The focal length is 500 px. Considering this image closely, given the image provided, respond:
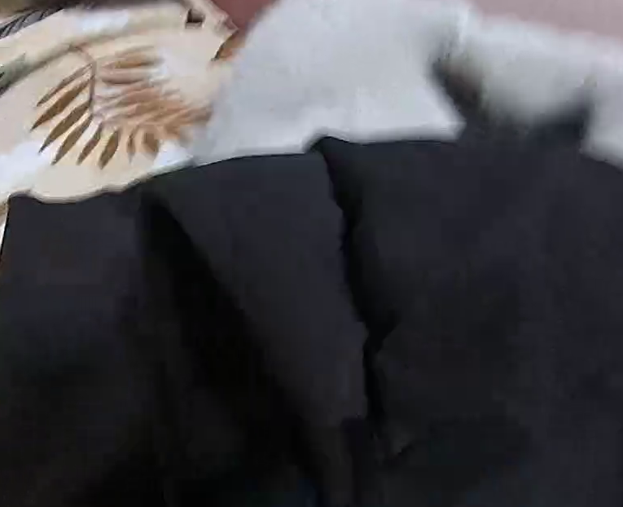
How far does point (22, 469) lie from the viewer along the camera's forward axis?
0.131m

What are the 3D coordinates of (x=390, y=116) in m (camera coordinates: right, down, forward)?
(0.037, -0.065, 0.230)

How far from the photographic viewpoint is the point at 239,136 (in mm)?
240

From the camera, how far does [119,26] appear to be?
395 mm

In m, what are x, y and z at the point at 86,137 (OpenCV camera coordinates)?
(-0.155, -0.083, 0.318)

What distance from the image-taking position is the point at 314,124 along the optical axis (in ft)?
0.747

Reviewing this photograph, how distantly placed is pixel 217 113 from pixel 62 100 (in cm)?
15.9

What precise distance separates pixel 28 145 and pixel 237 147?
0.579 ft

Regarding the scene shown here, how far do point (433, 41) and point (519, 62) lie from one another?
2.32 inches

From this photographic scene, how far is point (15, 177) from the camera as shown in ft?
0.945

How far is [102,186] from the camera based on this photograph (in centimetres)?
29.2

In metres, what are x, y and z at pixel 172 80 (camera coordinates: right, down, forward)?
(-0.109, -0.137, 0.369)

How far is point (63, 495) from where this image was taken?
129 mm

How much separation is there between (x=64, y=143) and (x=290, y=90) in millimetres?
176

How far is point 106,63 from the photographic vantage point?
0.368m

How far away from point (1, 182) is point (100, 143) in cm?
7.3

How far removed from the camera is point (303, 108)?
0.232m
